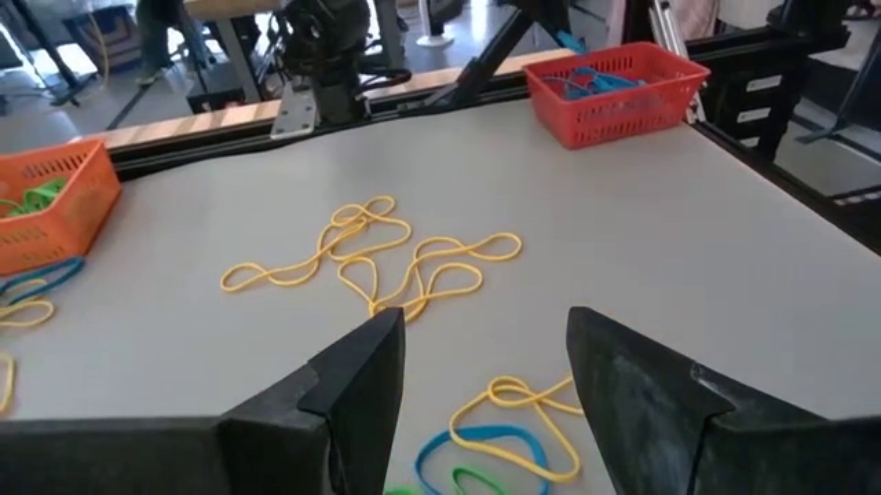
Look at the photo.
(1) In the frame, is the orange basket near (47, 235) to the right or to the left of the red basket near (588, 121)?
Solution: left
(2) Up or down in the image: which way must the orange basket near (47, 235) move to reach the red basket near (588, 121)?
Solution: up
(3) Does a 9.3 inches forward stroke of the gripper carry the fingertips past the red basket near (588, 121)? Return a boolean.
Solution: false
